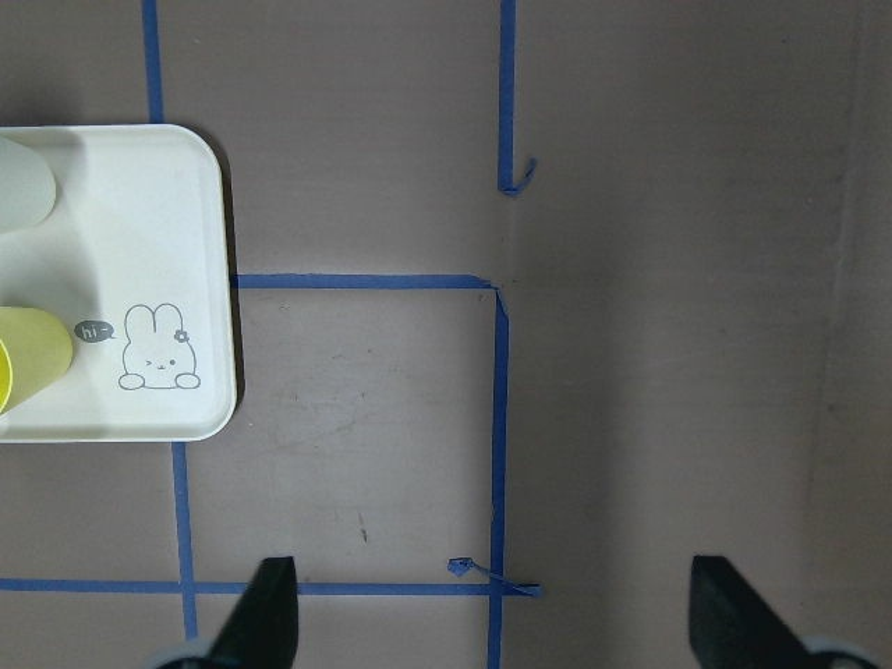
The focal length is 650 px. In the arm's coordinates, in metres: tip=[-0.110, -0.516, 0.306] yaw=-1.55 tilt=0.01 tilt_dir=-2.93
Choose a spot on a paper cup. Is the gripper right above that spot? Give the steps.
Paper cup: pixel (35, 342)
Going straight down, the gripper lands at: (468, 361)
Offset right in the picture ≈ -0.283 m
Offset up in the picture ≈ 0.027 m
Picture right, in the arm's axes = (cos(yaw), sin(yaw)) = (cos(-1.55), sin(-1.55)) = (0.021, -1.000)
Picture up, in the arm's axes = (-sin(yaw), cos(yaw)) = (1.000, 0.021)
Move = offset right · picture right + offset up · picture up = -0.283 · (0.021, -1.000) + 0.027 · (1.000, 0.021) = (0.021, 0.284) m
Target = tip + move = (-0.110, -0.516) + (0.021, 0.284) = (-0.089, -0.232) m
Distance to move = √(0.021² + 0.284²) = 0.285 m
Lined up (within 0.02 m)? 0.285 ≥ 0.02, so no
